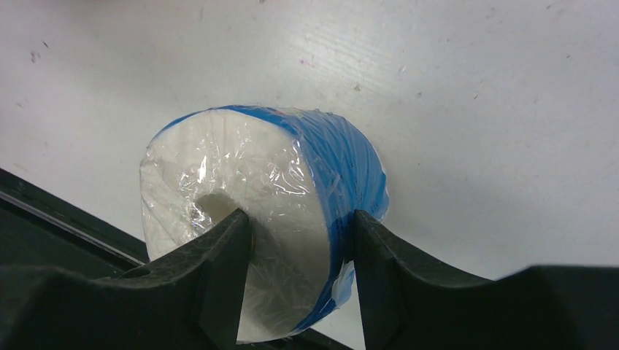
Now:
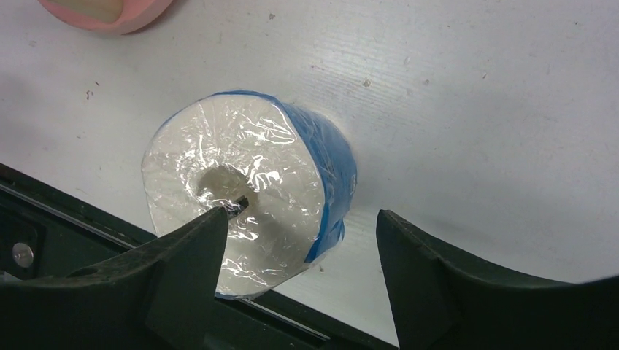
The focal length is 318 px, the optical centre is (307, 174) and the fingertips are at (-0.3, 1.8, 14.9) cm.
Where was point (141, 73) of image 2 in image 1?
[103, 40]
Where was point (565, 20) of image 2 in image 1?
[558, 52]
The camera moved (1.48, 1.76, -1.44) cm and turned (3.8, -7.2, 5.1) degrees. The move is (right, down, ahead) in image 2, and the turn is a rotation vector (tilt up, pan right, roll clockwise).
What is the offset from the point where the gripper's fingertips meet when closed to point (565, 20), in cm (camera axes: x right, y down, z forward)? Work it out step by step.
Same point in image 1: (558, 52)
Lens distortion: small
Without the rotation = (558, 52) rotated by (-3.8, 7.2, -5.1) degrees = (609, 38)
Disparity in x = 609 - 565 = 44 px
Pixels from centre = 609 - 307 = 302 px
Depth = (focal length × move right - pixels from centre × move ahead) / disparity = (318 × 1.48 - 302 × (-1.44)) / 44 = (470.64 - (-434.88)) / 44 = 905.52 / 44 = 20.6 cm
Right of the camera ≈ 17.0 cm
Down from the camera ≈ -10.1 cm
Offset = (right, down, depth) - fingertips = (17.0, -10.1, 20.6) - (-0.3, 1.8, 14.9) = (17.3, -11.9, 5.7) cm
Between the fingers? no
